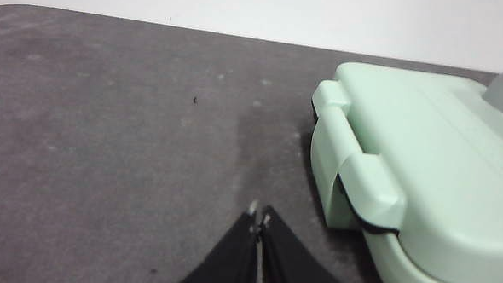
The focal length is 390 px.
Prompt: How far must I translate sideways so my jaws align with the flat hinged grill plate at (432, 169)?
Response: Right: 4.3 inches.

Prompt: fingertips to the flat hinged grill plate, forward component along the tool axis only?
Response: 4.6 inches.

